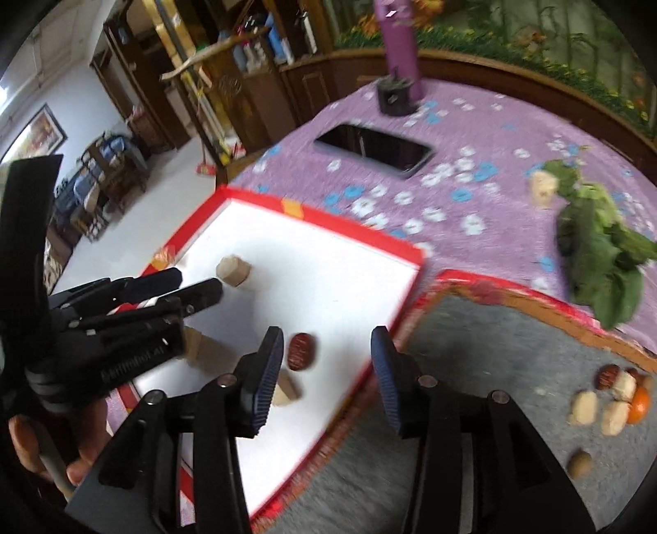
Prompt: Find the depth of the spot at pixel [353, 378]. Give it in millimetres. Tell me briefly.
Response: That's 163 millimeters.

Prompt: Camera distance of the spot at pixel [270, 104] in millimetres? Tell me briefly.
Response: Close to 821 millimeters.

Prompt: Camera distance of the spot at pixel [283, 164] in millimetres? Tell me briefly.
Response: The depth is 335 millimeters.

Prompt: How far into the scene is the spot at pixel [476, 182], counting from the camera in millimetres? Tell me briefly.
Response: I'd estimate 237 millimeters.

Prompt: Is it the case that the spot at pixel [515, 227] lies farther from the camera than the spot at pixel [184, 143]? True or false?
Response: False

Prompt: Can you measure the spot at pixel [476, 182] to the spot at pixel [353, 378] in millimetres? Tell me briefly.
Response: roughly 242 millimeters

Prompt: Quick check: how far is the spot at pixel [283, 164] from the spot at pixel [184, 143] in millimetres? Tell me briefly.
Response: About 3641 millimeters apart.

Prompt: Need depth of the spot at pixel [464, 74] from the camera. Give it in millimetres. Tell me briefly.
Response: About 718 millimeters.

